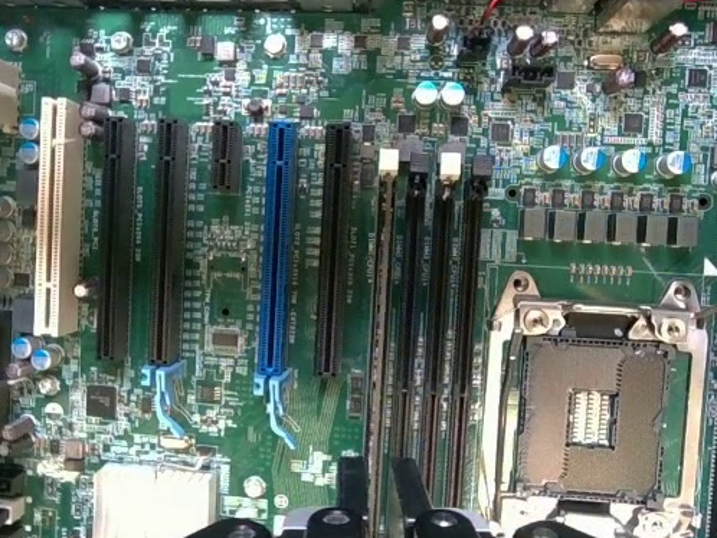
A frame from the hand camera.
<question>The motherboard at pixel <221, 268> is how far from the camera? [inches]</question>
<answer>The camera is 8.3 in from the motherboard at pixel <221, 268>.</answer>
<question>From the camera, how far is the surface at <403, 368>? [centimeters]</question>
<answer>About 20.8 cm from the camera.</answer>
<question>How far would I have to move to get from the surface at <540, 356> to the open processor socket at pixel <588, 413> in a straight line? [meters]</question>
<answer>It's about 0.027 m.</answer>
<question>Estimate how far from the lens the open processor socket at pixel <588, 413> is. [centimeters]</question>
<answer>That's 20.8 cm.</answer>
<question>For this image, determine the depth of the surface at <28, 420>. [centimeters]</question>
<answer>Estimated at 21.3 cm.</answer>
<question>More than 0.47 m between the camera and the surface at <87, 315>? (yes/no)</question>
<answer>No.</answer>
